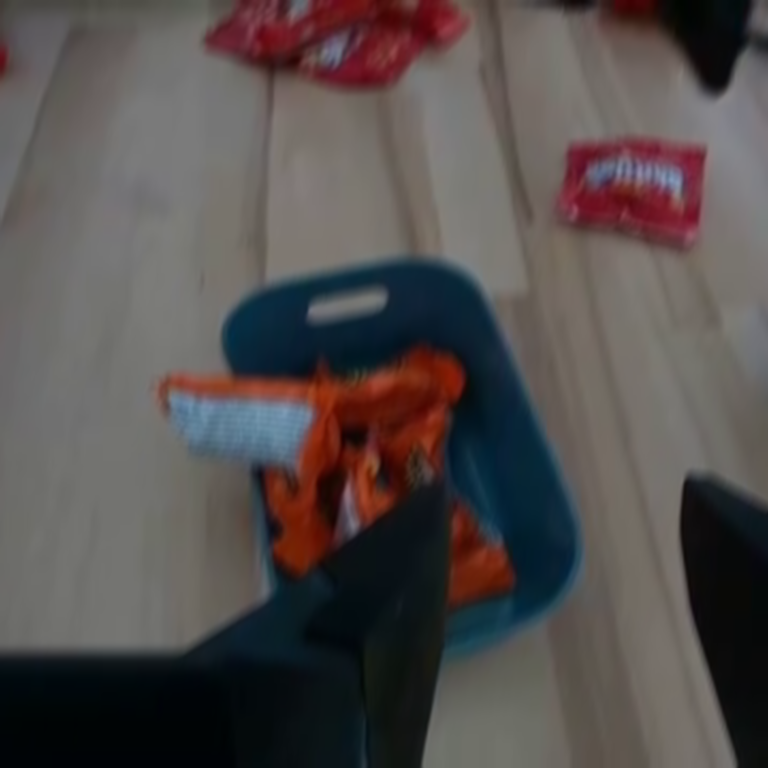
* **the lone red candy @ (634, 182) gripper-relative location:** 7.4 centimeters to the right, 2.7 centimeters up and 31.5 centimeters forward
